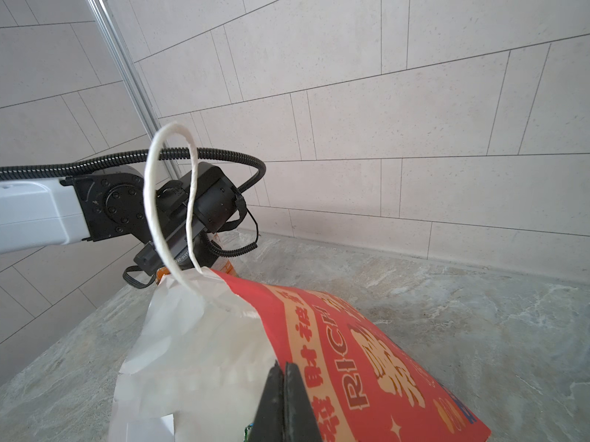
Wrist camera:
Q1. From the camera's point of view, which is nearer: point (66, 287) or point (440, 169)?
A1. point (440, 169)

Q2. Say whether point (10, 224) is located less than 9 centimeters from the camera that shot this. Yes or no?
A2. No.

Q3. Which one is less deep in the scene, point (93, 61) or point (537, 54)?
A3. point (537, 54)

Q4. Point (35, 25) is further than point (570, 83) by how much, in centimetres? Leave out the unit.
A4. 19.5

